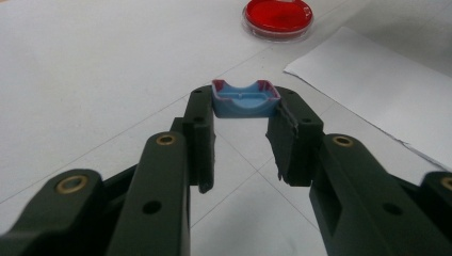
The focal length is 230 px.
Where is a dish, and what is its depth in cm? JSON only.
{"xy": [277, 16], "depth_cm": 25.7}
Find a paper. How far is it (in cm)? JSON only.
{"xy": [381, 91], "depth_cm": 20.7}
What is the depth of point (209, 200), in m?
0.148
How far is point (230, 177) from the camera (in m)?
0.157
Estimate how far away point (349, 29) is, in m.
0.264
